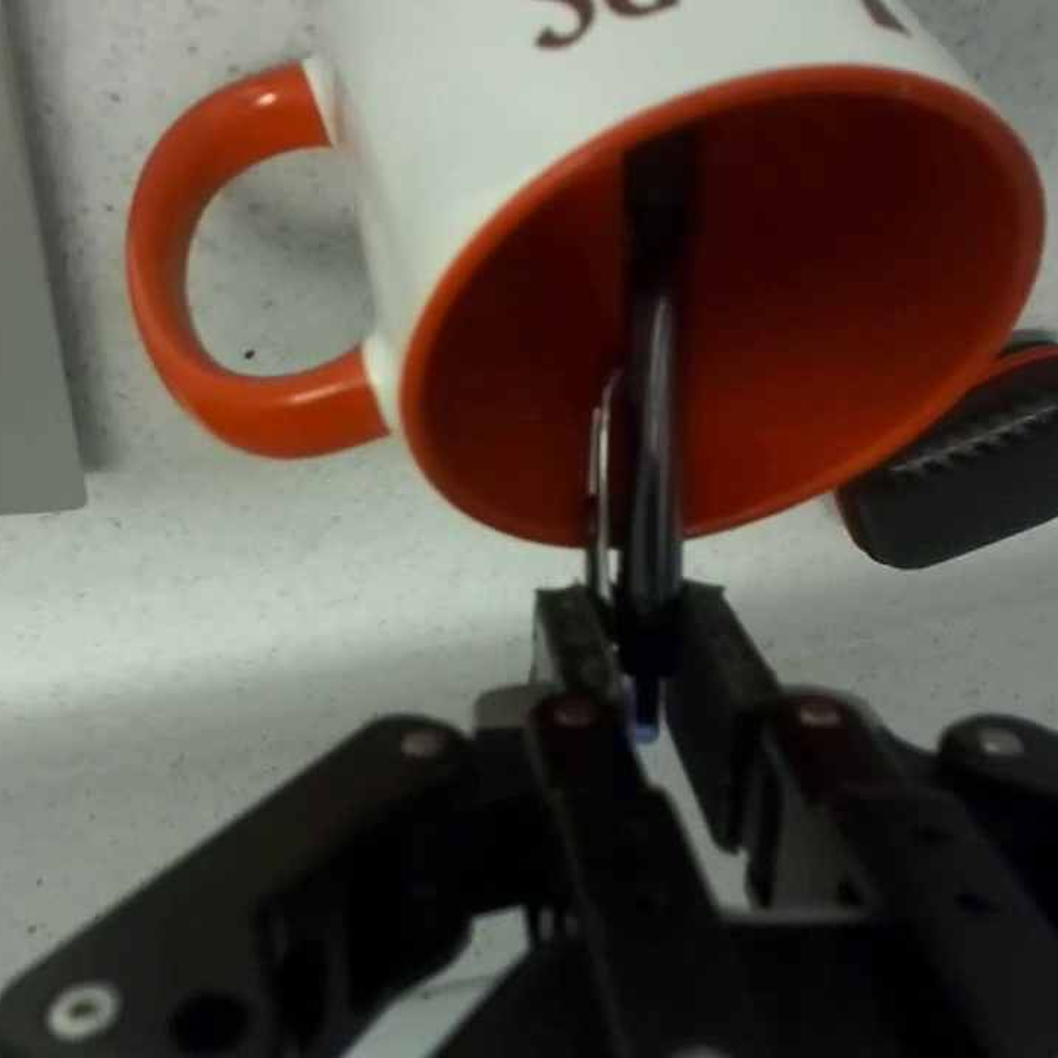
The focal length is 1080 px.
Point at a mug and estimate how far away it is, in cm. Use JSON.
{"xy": [487, 100], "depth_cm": 12.9}
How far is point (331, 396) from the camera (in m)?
0.15
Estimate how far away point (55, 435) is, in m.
0.24
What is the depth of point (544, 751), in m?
0.12
